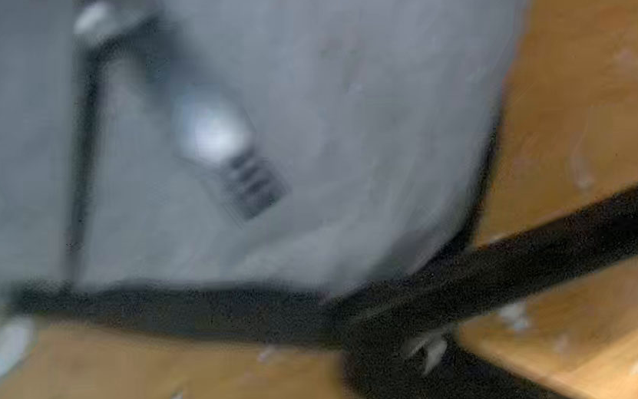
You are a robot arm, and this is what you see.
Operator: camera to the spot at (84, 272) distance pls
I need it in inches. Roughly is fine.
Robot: The camera is 4 inches from the spot at (84, 272).
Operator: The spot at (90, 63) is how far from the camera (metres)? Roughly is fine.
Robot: Depth: 0.09 metres.
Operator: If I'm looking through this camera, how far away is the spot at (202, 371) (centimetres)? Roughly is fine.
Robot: 11 centimetres.
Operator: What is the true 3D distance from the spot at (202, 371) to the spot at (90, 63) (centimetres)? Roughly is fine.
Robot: About 6 centimetres apart.
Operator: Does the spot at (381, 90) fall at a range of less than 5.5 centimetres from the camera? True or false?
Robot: false
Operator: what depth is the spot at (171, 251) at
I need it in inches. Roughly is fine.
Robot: 4 inches, roughly.
